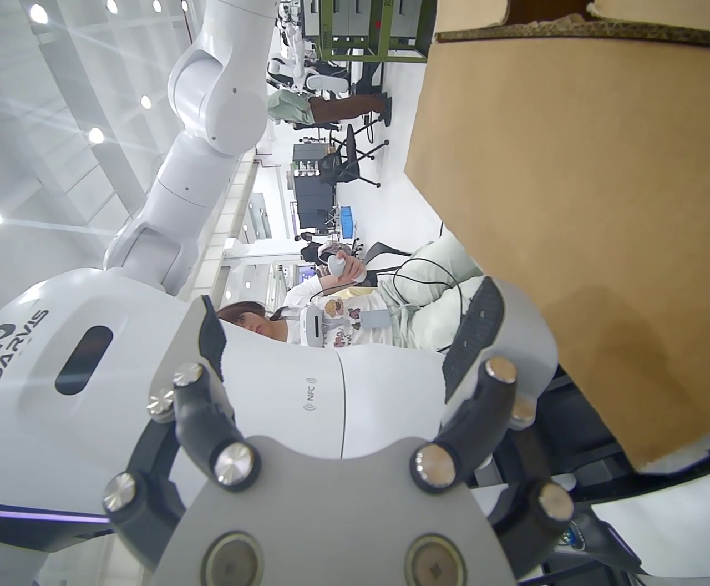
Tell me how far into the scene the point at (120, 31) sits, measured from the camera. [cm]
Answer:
around 357.9 cm
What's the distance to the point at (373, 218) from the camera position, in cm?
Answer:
around 350.2 cm
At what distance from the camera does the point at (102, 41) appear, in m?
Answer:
around 3.372 m
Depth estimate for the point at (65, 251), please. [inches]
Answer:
around 148.5 in
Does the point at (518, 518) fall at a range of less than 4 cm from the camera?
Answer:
no
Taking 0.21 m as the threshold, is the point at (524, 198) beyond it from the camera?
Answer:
no
